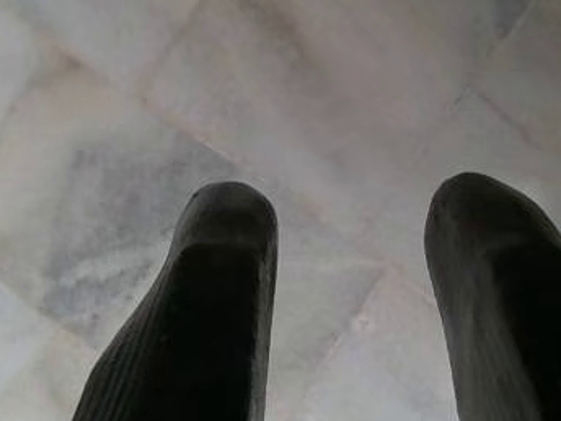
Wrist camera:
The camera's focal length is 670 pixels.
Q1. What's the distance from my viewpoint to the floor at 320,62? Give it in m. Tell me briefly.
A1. That's 0.663 m.

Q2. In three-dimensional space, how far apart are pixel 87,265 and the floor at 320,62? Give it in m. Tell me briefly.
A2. ~0.322 m

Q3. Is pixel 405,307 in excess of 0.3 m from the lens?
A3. yep

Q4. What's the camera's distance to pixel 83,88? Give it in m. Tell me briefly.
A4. Roughly 0.709 m.

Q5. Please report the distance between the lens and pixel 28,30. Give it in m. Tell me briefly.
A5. Roughly 0.722 m from the viewpoint.

